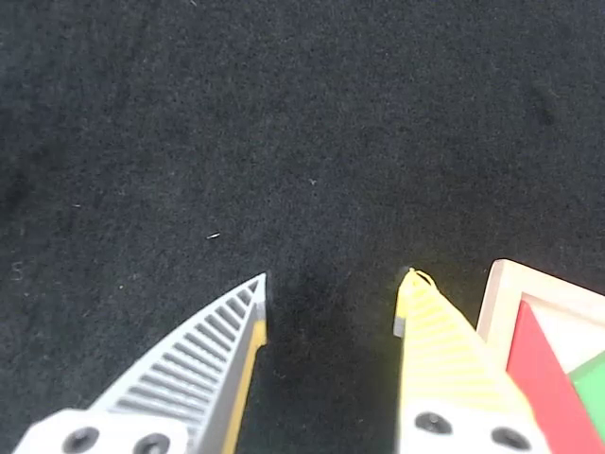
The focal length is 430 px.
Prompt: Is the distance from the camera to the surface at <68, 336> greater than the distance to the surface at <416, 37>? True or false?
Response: False

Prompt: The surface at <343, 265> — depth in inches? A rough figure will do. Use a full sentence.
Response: The surface at <343, 265> sits 6 inches from the camera.

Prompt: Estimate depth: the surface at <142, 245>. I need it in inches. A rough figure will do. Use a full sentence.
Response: The surface at <142, 245> sits 6 inches from the camera.

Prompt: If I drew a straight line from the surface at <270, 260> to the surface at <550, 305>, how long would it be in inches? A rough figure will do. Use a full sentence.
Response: The estimated distance from the surface at <550, 305> to the surface at <270, 260> is 4 inches.

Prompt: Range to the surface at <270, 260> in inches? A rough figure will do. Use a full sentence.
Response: The distance between the lens and the surface at <270, 260> is 6 inches.

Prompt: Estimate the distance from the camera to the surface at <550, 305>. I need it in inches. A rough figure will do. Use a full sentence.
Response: The z-distance from the camera to the surface at <550, 305> is 7 inches.

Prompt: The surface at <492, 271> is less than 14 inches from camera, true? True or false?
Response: True

